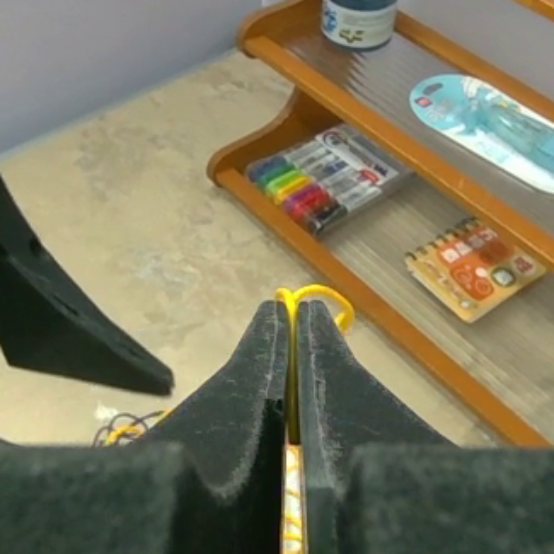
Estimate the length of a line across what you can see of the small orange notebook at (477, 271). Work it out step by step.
Real size: about 8.1 cm
Edges: (449, 230), (498, 302)
Size in pixels = sqrt((498 - 449)^2 + (302 - 230)^2) = 87 px
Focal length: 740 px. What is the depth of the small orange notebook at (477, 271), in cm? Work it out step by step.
Distance = focal length * real size / size in pixels = 740 * 8.1 / 87 = 68.9 cm
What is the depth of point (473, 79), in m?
0.62
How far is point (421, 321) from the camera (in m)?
0.65
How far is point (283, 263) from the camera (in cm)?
68.5
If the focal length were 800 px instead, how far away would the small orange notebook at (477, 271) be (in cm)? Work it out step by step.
Distance = focal length * real size / size in pixels = 800 * 8.1 / 87 = 74.5 cm
